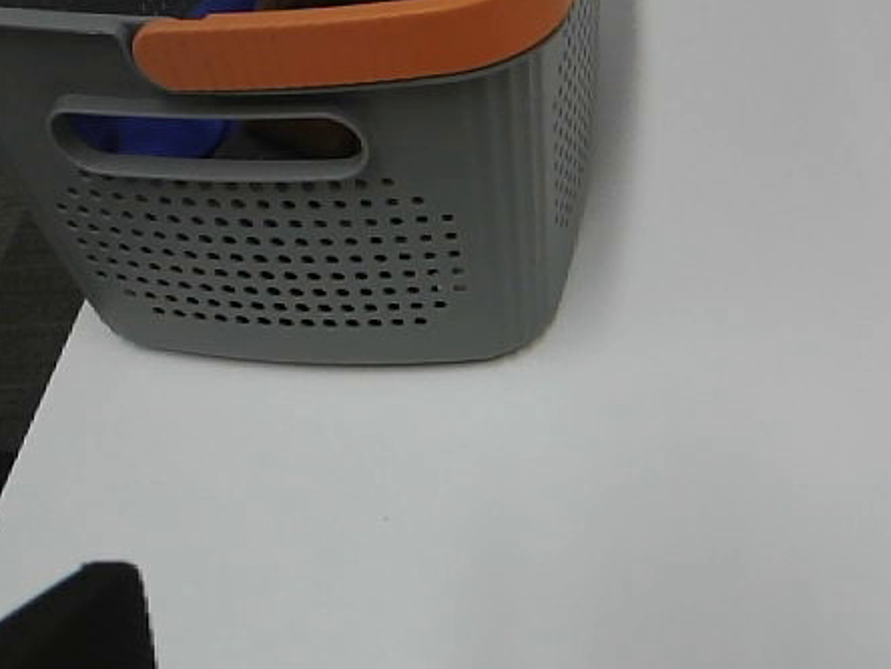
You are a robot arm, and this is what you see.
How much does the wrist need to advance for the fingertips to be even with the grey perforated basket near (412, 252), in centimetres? approx. 30.2 cm
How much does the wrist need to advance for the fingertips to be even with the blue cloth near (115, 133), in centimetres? approx. 38.7 cm
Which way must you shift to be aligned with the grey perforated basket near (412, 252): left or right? left
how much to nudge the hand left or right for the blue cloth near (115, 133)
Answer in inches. left 7.6 in
